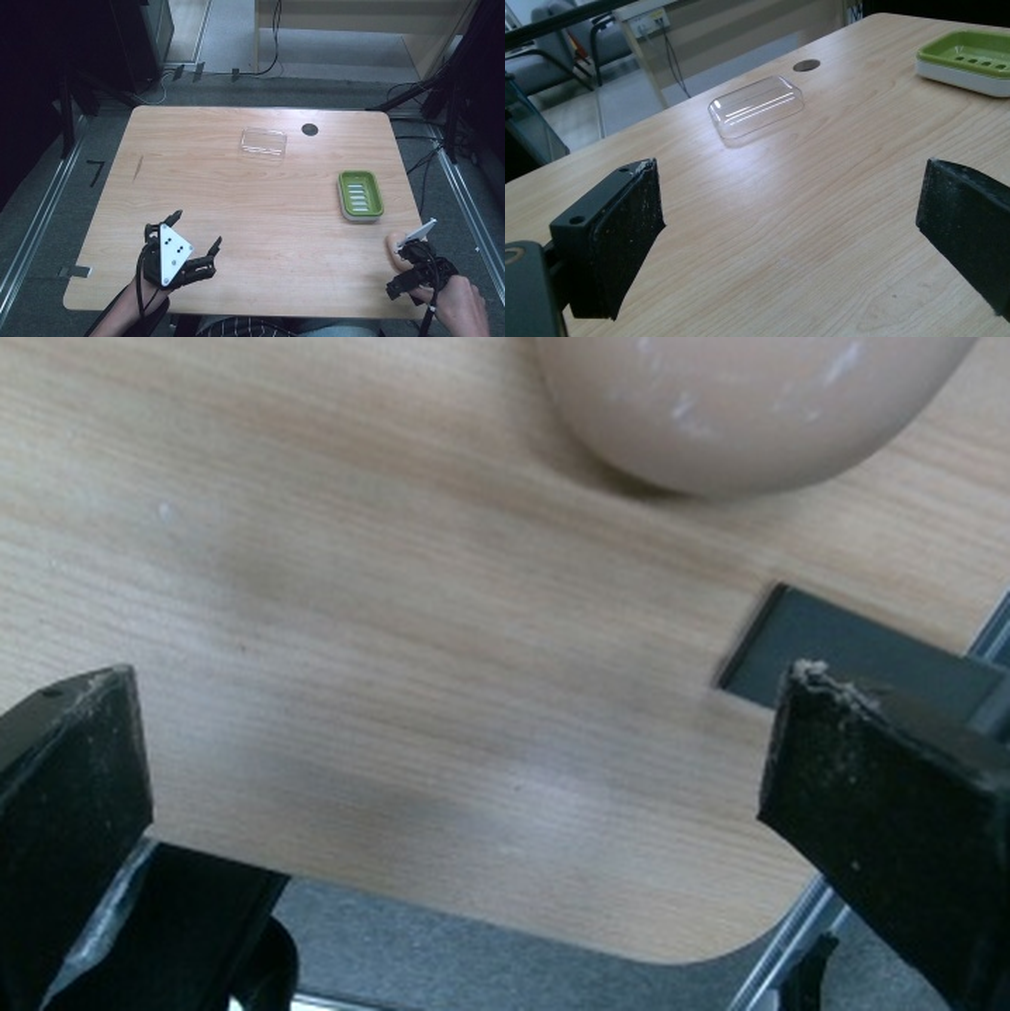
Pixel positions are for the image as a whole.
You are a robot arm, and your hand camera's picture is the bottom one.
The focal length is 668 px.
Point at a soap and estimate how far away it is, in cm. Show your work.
Pixel: (748, 378)
Endpoints: (552, 399), (928, 399)
Apparent size = 928 - 552 = 376 px
Physical size: about 4.5 cm
Distance from the camera = focal length * physical size / apparent size = 668 * 4.5 / 376 = 8.0 cm
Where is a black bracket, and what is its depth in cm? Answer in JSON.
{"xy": [842, 651], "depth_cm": 11.1}
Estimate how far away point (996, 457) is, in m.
0.10
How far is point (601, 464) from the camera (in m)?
0.10
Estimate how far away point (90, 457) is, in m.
0.10
